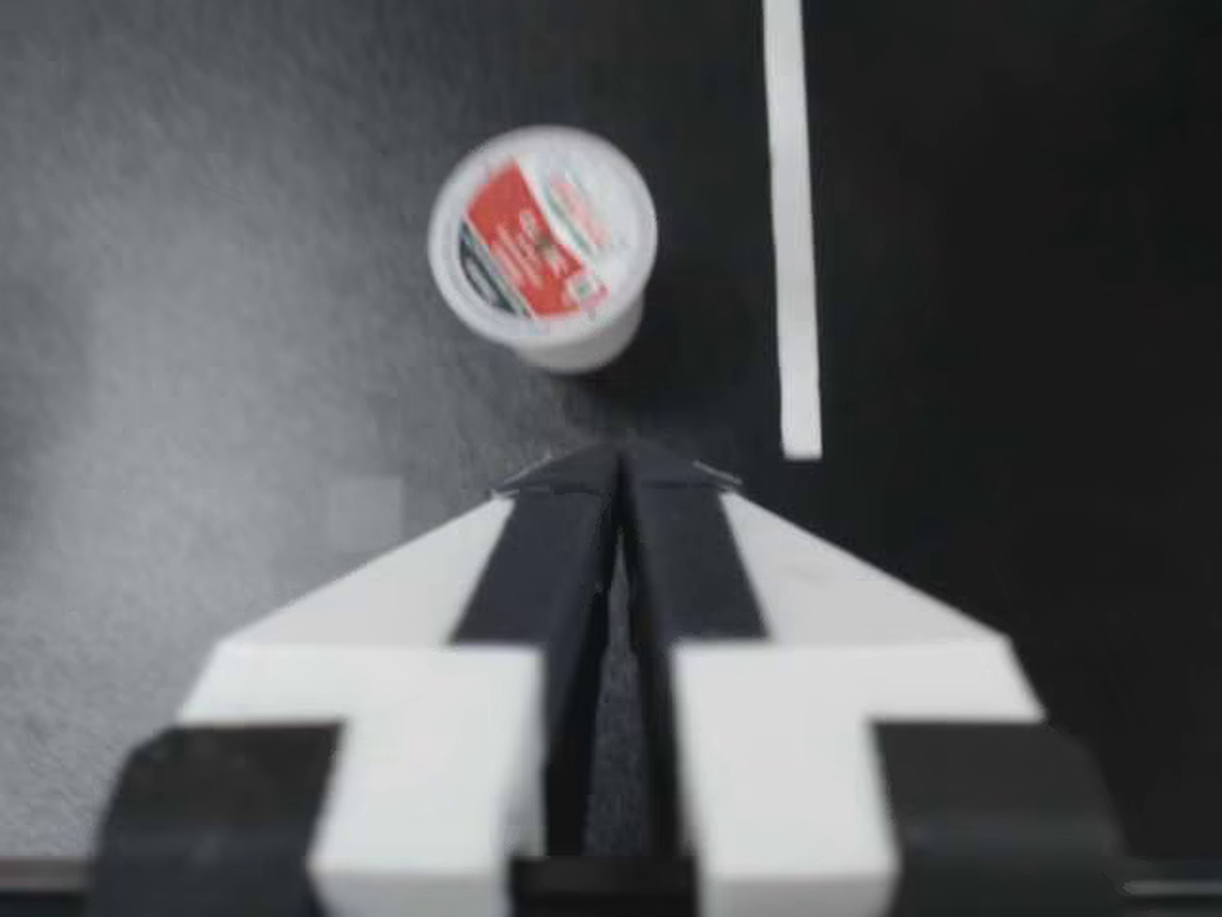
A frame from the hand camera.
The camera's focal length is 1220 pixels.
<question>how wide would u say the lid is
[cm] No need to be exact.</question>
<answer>5</answer>
